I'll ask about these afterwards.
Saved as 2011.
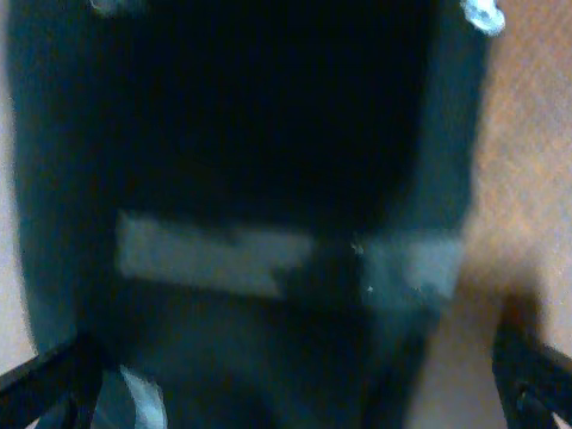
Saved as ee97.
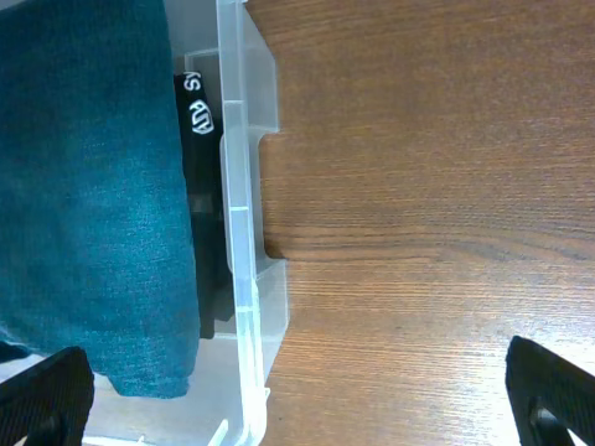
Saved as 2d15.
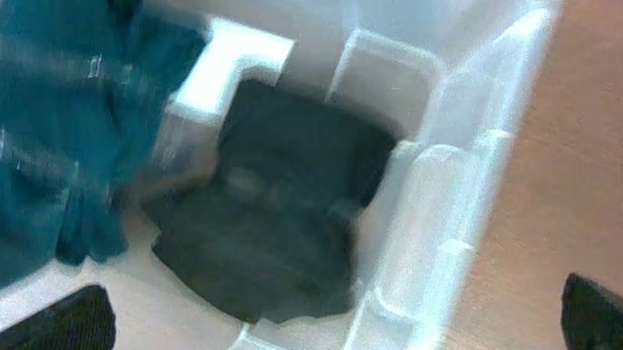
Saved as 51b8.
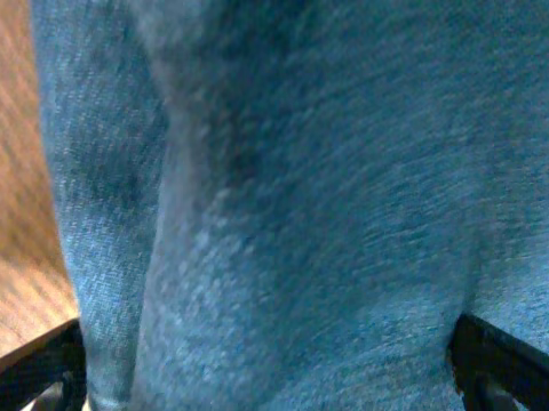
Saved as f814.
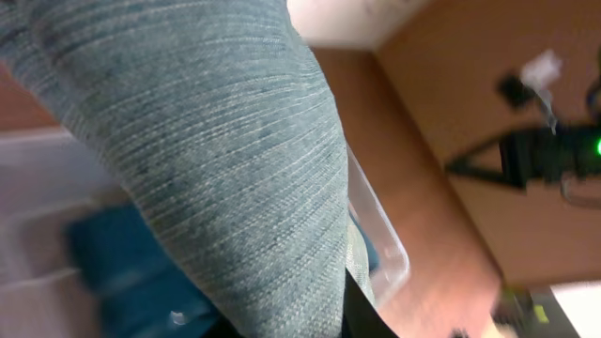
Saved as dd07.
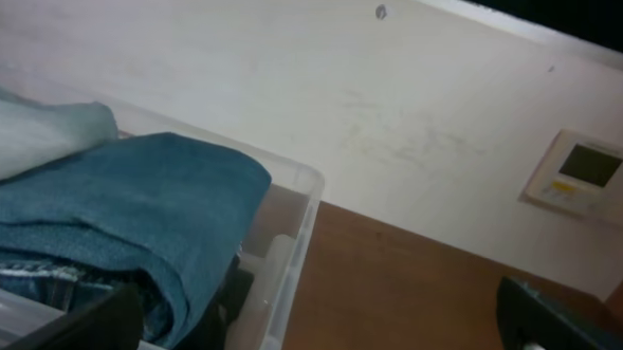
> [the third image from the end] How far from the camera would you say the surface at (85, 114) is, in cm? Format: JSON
{"value_cm": 8.3}
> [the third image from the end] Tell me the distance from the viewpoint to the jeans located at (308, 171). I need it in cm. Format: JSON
{"value_cm": 8.5}
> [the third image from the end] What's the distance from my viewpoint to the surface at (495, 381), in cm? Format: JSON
{"value_cm": 7.9}
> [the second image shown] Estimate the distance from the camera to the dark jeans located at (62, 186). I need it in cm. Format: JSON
{"value_cm": 22.3}
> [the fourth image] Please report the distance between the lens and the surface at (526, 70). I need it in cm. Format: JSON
{"value_cm": 8.9}
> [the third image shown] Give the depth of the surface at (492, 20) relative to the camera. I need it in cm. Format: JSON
{"value_cm": 22.4}
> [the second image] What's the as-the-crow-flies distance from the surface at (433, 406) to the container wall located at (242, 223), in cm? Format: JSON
{"value_cm": 23.4}
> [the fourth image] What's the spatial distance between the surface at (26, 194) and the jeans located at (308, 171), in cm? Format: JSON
{"value_cm": 7.0}
